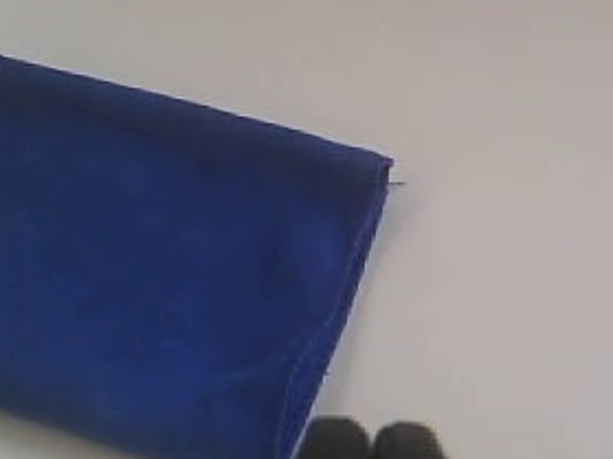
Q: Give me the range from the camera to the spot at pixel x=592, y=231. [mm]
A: 479 millimetres
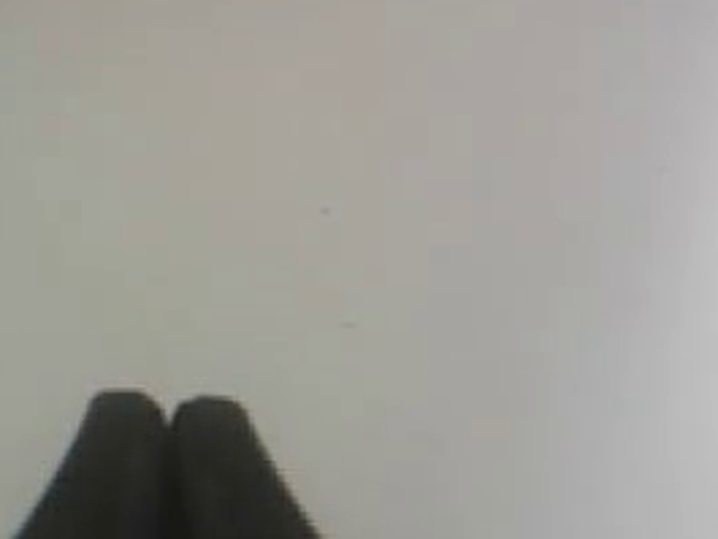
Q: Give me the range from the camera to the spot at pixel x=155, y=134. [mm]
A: 424 millimetres
